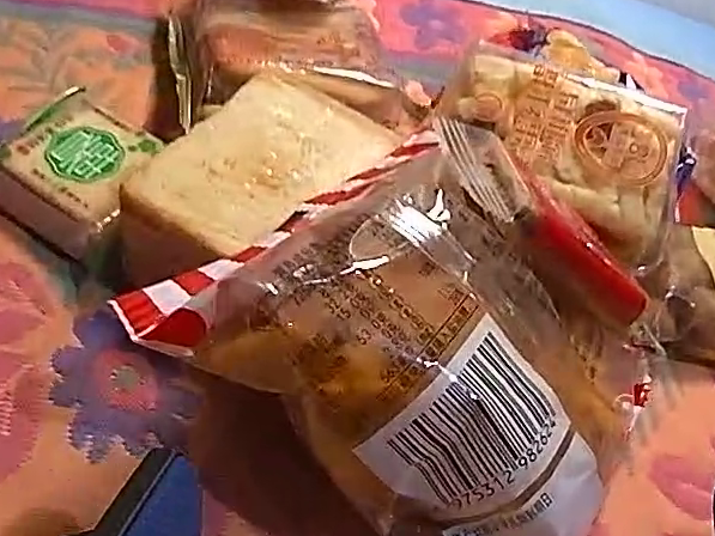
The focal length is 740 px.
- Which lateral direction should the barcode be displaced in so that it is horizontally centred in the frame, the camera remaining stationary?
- Left
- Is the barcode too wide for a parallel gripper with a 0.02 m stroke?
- Yep
